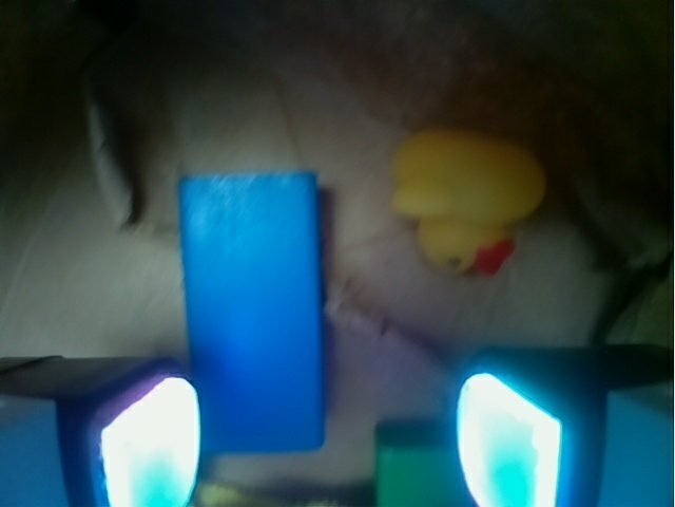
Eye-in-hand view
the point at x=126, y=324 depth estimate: 11.5 cm
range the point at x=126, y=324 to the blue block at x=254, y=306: 4.8 cm
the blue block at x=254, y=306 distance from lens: 10.4 cm
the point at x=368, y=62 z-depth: 11.8 cm
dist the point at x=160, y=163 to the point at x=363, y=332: 8.9 cm
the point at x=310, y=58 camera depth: 11.8 cm
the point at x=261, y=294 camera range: 10.4 cm
